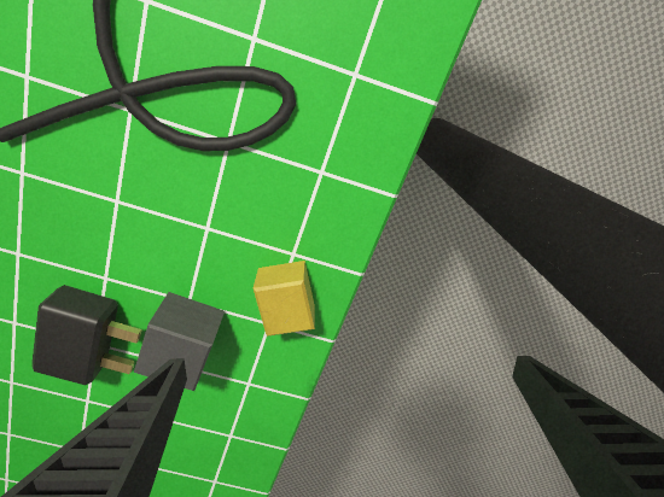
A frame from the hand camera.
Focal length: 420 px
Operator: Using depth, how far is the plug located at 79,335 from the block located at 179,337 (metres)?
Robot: ~0.054 m
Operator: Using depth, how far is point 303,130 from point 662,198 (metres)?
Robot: ~1.072 m
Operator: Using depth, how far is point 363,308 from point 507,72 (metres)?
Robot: ~0.606 m
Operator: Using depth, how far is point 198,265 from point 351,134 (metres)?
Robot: ~0.102 m
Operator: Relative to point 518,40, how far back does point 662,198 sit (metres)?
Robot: ~0.149 m
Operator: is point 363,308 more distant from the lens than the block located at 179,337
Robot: Yes
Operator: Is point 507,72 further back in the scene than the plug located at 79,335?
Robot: Yes
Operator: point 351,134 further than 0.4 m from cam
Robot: No
